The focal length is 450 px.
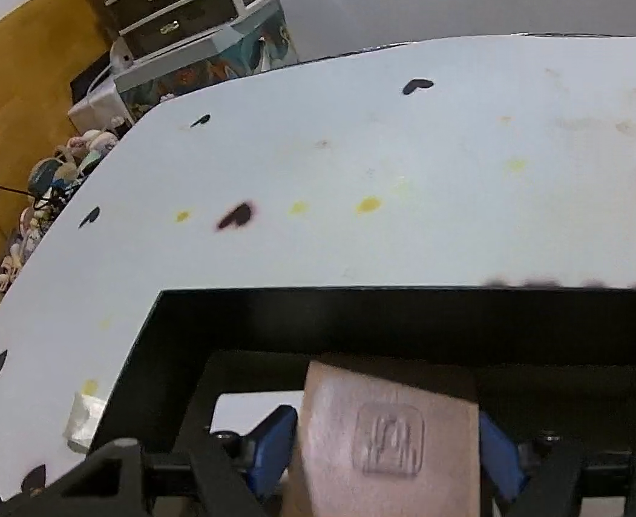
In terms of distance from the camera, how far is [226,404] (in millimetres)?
183

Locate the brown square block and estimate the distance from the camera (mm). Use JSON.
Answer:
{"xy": [390, 453], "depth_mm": 132}

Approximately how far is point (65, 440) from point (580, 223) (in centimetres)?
34.0

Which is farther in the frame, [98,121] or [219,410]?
[98,121]

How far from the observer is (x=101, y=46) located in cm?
113.8

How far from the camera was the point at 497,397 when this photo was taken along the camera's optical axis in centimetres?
16.4

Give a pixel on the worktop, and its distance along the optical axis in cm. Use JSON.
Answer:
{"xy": [441, 175], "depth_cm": 28.2}

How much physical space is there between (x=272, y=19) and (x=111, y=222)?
0.80m

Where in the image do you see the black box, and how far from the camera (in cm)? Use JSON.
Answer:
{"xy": [423, 308], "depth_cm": 14.3}

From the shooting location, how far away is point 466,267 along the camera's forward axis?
22.6 centimetres

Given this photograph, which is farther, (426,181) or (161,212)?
(161,212)

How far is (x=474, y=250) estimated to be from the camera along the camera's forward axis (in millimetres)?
231

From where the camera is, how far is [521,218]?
23.3cm

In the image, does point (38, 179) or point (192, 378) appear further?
point (38, 179)

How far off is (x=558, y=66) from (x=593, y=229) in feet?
0.70

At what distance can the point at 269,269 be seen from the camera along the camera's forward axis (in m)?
0.28

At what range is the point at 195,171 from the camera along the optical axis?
0.41 metres

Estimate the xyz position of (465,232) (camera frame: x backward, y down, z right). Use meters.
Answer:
(-0.242, -0.015, 0.081)

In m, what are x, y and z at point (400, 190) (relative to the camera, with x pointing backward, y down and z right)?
(-0.286, -0.044, 0.052)

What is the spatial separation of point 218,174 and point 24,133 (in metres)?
0.92
